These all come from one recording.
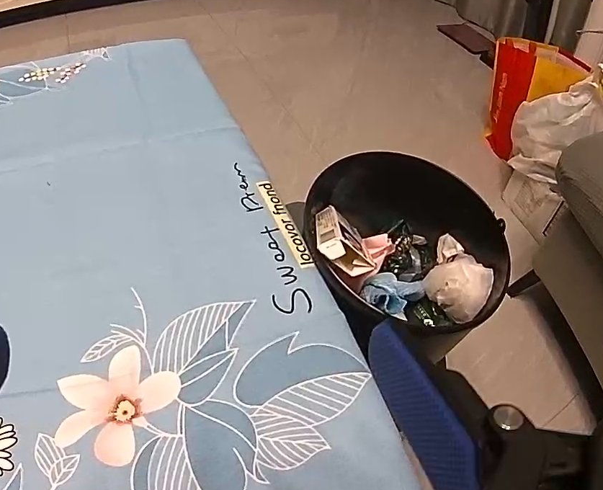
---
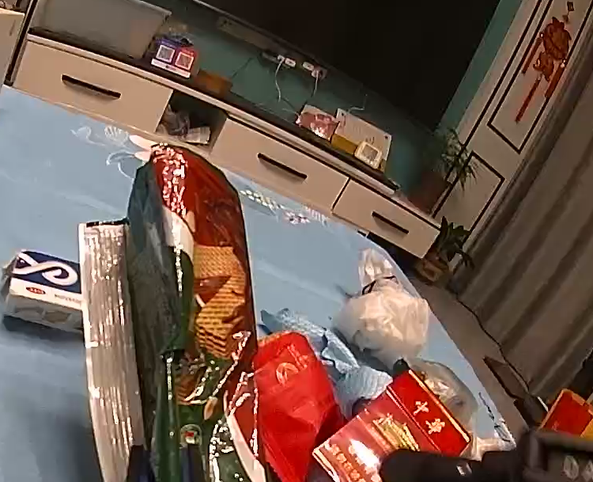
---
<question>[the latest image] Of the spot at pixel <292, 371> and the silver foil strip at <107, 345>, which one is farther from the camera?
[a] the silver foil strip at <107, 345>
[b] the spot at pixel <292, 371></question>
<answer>b</answer>
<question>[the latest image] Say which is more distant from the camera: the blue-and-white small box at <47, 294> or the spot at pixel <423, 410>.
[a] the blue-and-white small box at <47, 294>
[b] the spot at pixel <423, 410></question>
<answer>b</answer>
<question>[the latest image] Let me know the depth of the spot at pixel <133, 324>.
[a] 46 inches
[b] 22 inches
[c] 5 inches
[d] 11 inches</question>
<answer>c</answer>
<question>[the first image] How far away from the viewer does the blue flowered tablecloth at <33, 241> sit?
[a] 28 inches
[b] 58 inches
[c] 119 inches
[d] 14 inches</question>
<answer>d</answer>
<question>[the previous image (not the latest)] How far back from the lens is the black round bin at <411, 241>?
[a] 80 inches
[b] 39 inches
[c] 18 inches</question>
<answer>c</answer>
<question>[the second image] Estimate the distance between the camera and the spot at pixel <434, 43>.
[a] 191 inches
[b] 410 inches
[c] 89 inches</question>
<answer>c</answer>
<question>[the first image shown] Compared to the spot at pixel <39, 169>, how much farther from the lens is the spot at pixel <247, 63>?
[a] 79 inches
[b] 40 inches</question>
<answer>b</answer>
